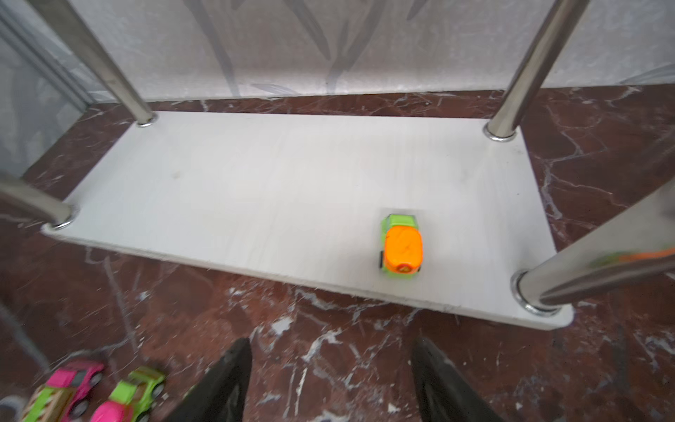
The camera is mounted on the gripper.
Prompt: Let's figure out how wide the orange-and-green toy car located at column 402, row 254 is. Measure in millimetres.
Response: Looks like 27 millimetres.

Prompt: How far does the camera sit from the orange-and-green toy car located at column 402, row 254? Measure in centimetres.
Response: That's 16.0 centimetres.

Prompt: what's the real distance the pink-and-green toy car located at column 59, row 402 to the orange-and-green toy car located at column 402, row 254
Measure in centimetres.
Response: I'd say 31.8 centimetres.

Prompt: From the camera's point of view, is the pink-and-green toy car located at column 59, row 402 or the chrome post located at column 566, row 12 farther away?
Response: The pink-and-green toy car, I'd say.

